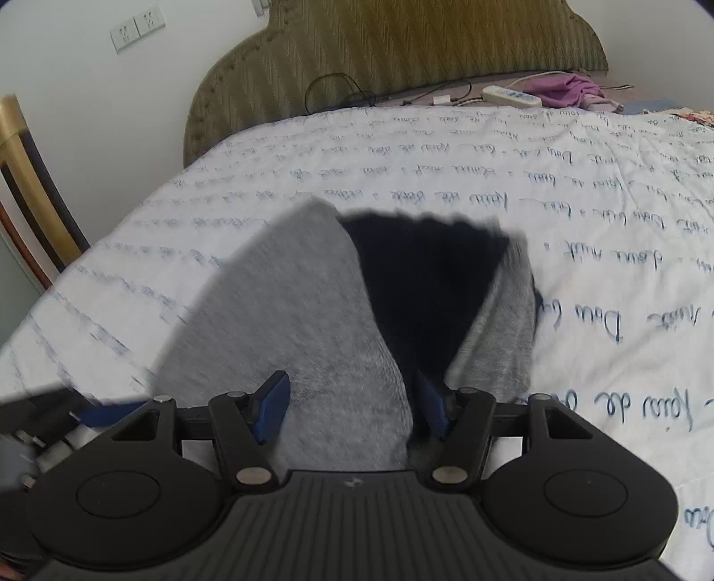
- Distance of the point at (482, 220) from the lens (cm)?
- About 25.5 centimeters.
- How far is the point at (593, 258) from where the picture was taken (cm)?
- Looks like 19.7 centimeters.
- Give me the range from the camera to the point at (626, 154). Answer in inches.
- I'd say 11.3 inches.
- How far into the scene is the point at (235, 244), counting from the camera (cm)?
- Approximately 32.6 centimeters.
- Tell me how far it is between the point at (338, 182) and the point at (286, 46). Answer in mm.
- ~674 millimeters
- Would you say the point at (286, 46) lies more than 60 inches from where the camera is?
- no
